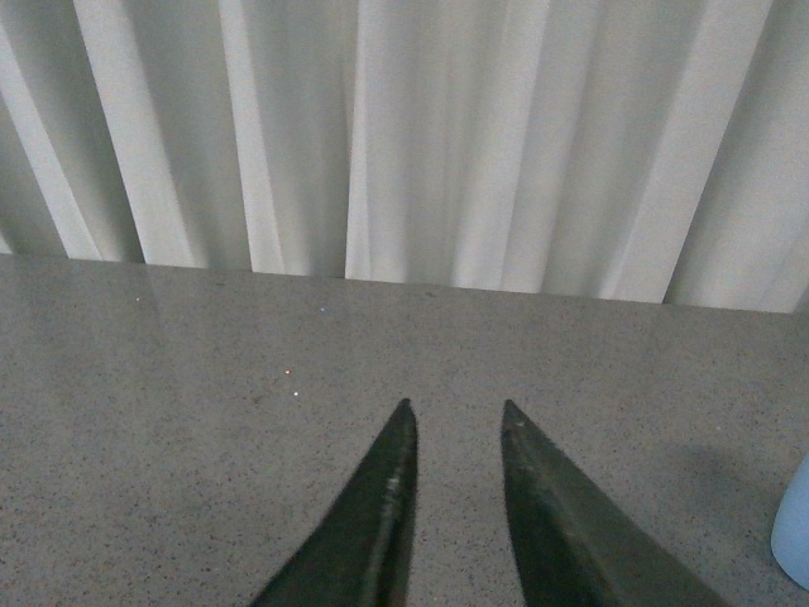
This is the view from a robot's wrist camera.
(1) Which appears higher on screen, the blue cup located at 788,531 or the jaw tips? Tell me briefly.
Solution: In the image, the jaw tips appear higher than the blue cup located at 788,531.
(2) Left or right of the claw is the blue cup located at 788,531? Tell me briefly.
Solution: Right, no doubt.
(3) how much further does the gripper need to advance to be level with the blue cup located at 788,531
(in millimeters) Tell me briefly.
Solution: About 145 mm, forward only.
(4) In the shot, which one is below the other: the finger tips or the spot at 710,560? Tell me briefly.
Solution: The spot at 710,560 appears below the finger tips in the shot.
